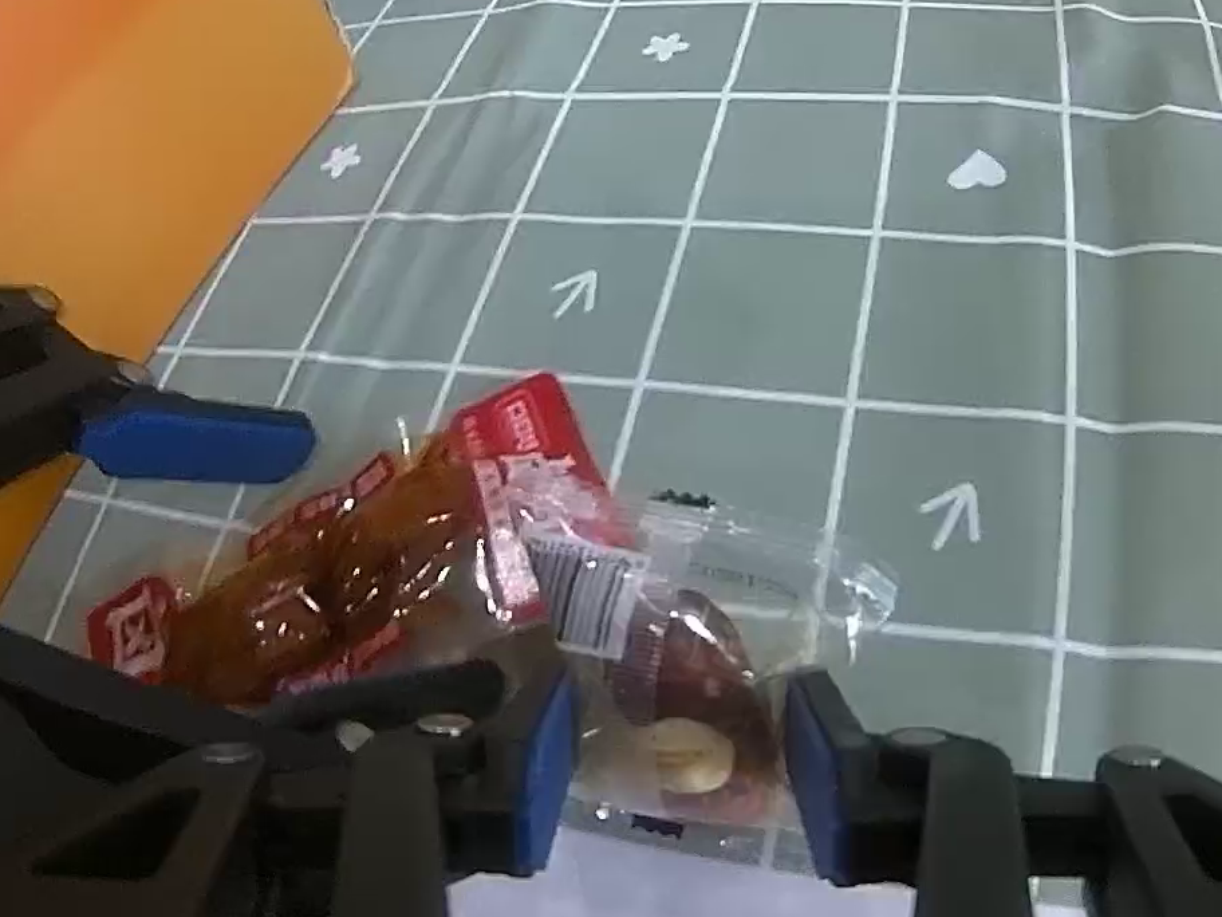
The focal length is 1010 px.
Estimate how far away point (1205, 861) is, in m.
0.073
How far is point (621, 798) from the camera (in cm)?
13.6
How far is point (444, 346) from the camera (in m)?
0.243
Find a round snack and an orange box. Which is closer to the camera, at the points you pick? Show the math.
Round snack: pixel (696, 755), depth ≈ 13.1 cm
Orange box: pixel (78, 65), depth ≈ 20.7 cm
Compare the depths: 13.1 < 20.7
Closer to the camera: round snack
